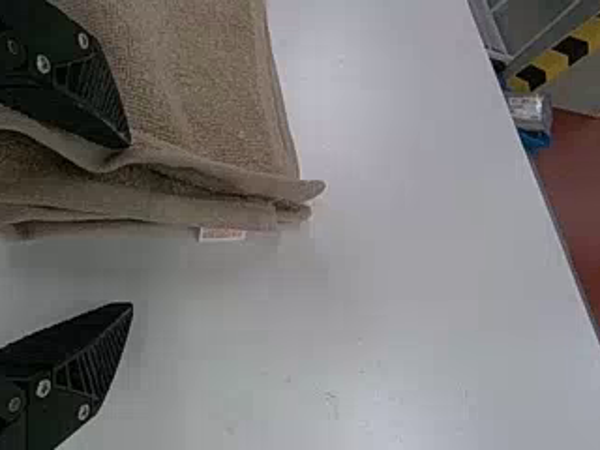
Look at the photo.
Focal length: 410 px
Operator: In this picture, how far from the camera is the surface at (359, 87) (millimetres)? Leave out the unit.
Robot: 319
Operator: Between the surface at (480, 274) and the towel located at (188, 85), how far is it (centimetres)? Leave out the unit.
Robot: 24.2
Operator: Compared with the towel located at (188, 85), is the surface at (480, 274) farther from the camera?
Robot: Yep.
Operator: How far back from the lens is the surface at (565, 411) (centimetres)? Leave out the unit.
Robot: 29.6
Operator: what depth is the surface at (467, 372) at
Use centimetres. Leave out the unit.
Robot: 26.8
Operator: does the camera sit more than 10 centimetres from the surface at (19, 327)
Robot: Yep.
